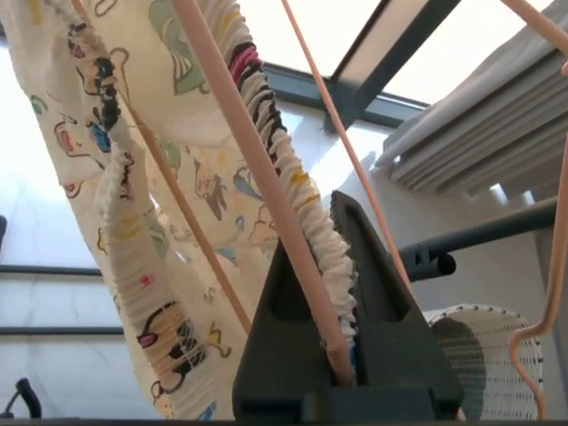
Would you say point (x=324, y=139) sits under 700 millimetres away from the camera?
no
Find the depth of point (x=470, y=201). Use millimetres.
I'd say 1319 millimetres.
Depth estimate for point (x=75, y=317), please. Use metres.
0.882 metres, roughly.
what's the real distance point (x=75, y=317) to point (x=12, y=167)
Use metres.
It's about 0.387 metres.
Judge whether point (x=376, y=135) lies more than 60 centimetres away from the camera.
yes
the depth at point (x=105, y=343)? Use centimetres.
About 88.8 centimetres from the camera.
